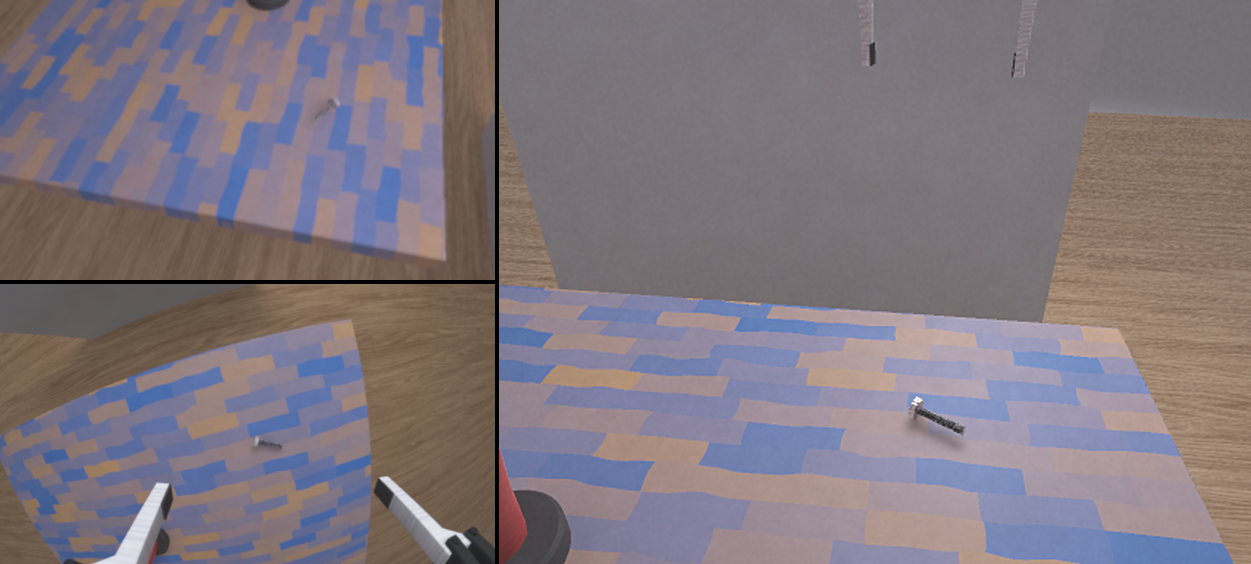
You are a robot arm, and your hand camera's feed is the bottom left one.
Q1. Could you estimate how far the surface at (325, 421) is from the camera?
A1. 40.4 centimeters or so.

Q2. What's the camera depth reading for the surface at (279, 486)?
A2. Approximately 43.2 centimeters.

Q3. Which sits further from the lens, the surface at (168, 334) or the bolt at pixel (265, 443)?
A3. The surface at (168, 334) is further away.

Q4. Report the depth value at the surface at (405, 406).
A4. That's 126.9 centimeters.

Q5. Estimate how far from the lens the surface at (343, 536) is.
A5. Roughly 48.9 centimeters from the viewpoint.

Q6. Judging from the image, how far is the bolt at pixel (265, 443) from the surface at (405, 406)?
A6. Around 133.8 centimeters.

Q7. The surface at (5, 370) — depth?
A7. Looks like 96.1 centimeters.

